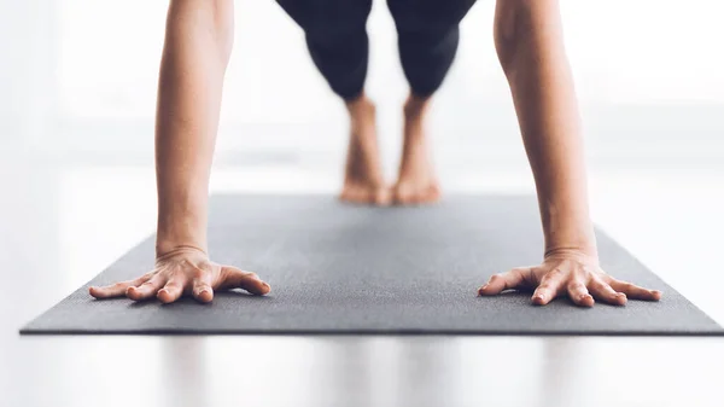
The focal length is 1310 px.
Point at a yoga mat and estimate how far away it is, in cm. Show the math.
Location: (373, 273)
Edges: (21, 331), (701, 312)
Apparent span = √((701 - 21)² + (331 - 312)²) = 680 px
True span ≈ 59.0 cm
Depth = focal length · true span / apparent span = 1310 · 59.0 / 680 = 113.7 cm
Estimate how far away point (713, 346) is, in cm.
90.2
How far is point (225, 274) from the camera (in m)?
1.032
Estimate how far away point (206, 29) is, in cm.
107.5
